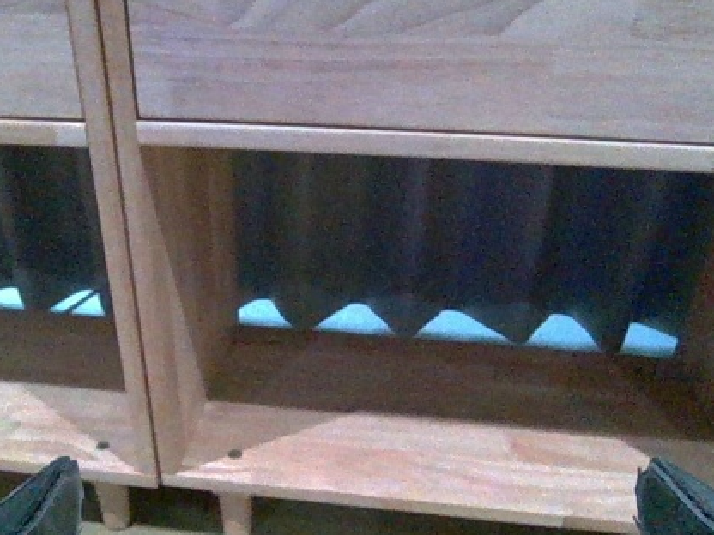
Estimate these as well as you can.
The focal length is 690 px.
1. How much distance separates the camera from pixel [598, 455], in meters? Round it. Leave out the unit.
0.73
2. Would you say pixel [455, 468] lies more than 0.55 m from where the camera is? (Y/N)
Y
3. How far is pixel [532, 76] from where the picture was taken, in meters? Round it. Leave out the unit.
0.46
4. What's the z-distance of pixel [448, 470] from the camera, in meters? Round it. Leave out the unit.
0.71
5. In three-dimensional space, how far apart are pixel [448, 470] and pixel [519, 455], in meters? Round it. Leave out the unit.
0.08
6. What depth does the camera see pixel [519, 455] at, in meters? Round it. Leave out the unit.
0.73
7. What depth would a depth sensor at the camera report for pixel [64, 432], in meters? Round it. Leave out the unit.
0.71
